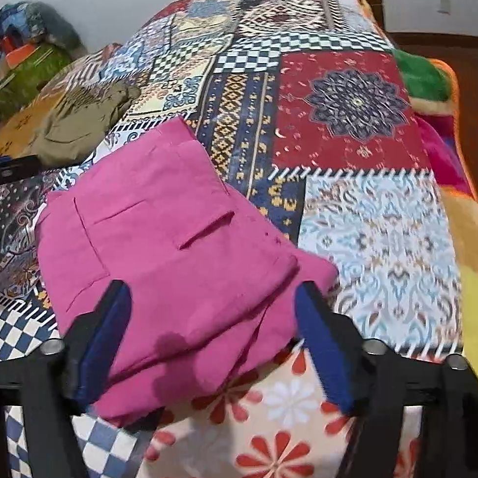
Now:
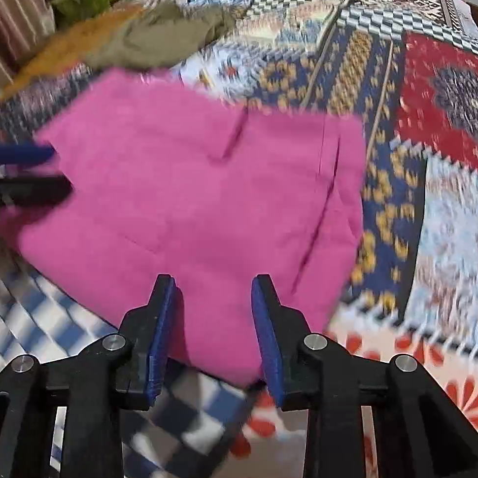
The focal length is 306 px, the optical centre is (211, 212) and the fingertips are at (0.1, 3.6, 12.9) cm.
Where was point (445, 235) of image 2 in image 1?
[323, 250]
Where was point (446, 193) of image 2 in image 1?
[324, 208]
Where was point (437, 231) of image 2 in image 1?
[314, 249]
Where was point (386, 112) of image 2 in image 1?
[262, 148]
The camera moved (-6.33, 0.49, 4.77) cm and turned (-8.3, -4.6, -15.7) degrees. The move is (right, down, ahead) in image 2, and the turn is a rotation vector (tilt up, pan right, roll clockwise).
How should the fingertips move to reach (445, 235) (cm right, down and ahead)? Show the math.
In image 1: (323, 250)
Lens distortion: too large to triangulate
Depth by eye: about 15.5 cm
Right of the camera: about 15.3 cm
Down from the camera: about 1.5 cm
From the fingertips = (right, down, depth) - fingertips = (15.3, 1.5, 15.5) - (0.1, 3.6, 12.9) = (15.2, -2.1, 2.6) cm
Would closing now pinch that exact spot? no
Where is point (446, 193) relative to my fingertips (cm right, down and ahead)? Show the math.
In image 1: (324, 208)
Lens distortion: too large to triangulate
Depth by eye: about 17.7 cm
Right of the camera: about 17.5 cm
Down from the camera: about -1.3 cm
From the fingertips = (right, down, depth) - fingertips = (17.5, -1.3, 17.7) - (0.1, 3.6, 12.9) = (17.4, -4.9, 4.8) cm
Would closing now pinch that exact spot? no
